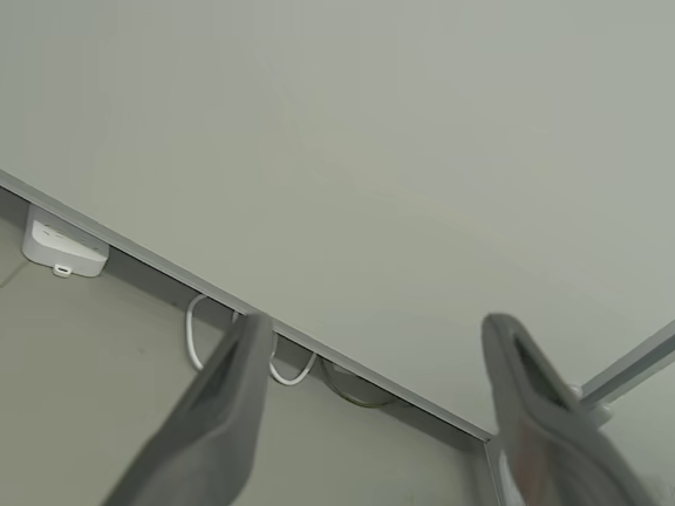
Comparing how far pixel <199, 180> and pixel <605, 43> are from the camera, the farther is pixel <199, 180>.
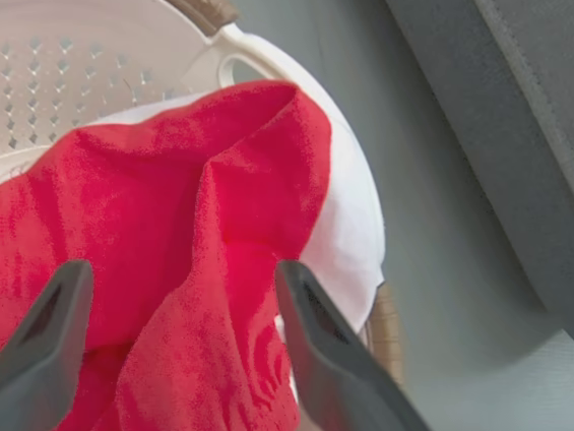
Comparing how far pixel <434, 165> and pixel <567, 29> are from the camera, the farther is pixel <434, 165>.
